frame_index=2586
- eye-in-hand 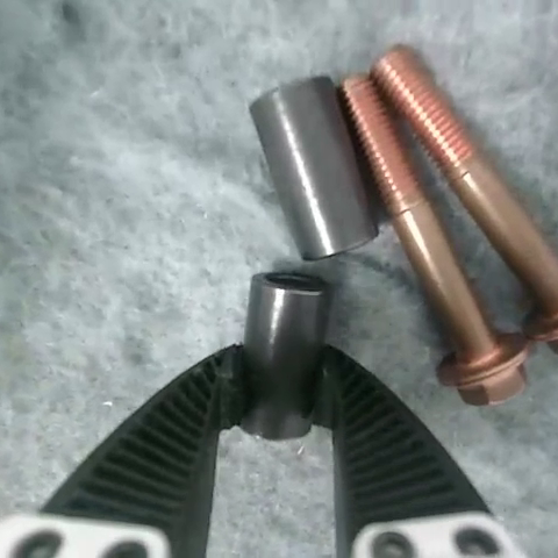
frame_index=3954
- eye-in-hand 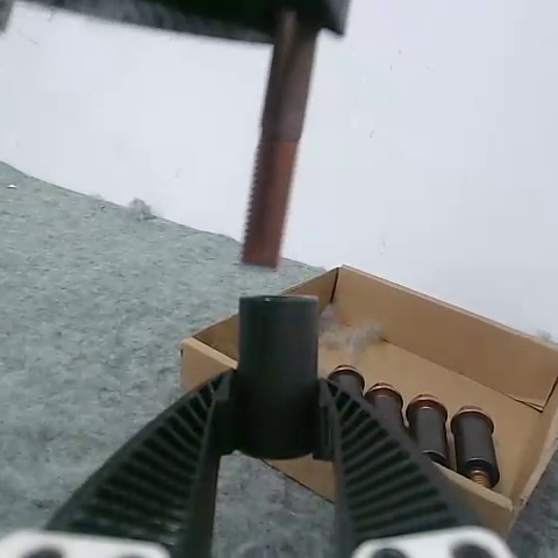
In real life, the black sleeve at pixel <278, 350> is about 3.8 cm long.
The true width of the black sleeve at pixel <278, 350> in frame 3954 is 2.0 cm.
